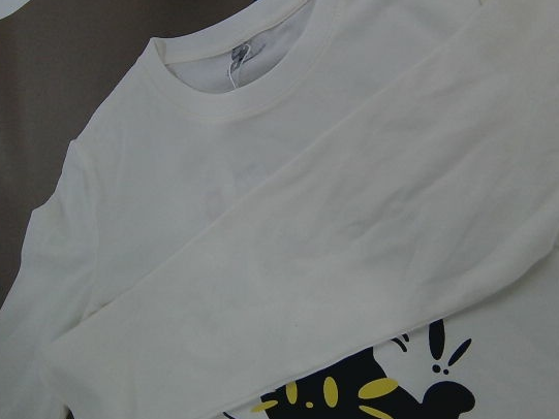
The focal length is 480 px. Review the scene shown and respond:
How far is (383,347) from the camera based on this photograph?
319 mm

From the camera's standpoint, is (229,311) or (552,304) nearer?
(552,304)

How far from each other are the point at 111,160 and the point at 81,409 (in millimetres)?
226

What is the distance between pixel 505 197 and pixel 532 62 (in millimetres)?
85

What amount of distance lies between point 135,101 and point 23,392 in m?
0.31

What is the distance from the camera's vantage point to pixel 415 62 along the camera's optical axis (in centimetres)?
32.3

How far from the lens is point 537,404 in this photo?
275 millimetres

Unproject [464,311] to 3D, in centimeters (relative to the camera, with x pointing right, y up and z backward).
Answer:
(11.4, -6.3, -29.7)

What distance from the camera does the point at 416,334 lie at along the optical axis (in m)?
0.31

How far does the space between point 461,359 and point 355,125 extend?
0.17 m

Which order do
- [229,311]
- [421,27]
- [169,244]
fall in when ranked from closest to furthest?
[421,27] < [229,311] < [169,244]

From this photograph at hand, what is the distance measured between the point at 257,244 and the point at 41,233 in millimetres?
256

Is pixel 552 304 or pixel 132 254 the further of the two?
pixel 132 254

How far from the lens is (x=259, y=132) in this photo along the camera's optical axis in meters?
0.38

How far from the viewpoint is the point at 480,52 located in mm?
303

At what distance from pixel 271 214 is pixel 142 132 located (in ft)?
0.52

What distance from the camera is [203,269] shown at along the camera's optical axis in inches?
15.46

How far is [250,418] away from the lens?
14.30 inches

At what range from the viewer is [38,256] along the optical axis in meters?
0.49

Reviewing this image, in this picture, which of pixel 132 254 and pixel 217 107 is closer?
pixel 217 107

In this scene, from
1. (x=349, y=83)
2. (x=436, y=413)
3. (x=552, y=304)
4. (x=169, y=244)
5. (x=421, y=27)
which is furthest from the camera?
(x=169, y=244)

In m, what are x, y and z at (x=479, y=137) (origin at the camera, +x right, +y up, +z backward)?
(0.127, 0.045, -0.300)

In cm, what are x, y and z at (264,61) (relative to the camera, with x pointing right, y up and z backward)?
(-1.2, 11.9, -38.1)
